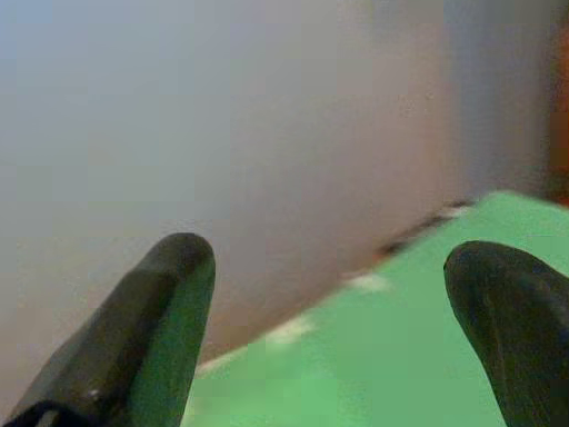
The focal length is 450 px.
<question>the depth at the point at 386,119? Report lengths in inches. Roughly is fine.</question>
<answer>31 in.</answer>
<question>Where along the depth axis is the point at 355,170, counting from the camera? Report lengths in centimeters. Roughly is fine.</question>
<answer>77 cm.</answer>
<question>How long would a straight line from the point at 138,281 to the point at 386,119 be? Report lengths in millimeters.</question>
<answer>746 mm.</answer>
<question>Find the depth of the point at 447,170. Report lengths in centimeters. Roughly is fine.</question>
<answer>87 cm.</answer>
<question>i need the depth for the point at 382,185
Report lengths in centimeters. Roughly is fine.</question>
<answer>80 cm.</answer>
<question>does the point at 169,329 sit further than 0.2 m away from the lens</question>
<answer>No.</answer>
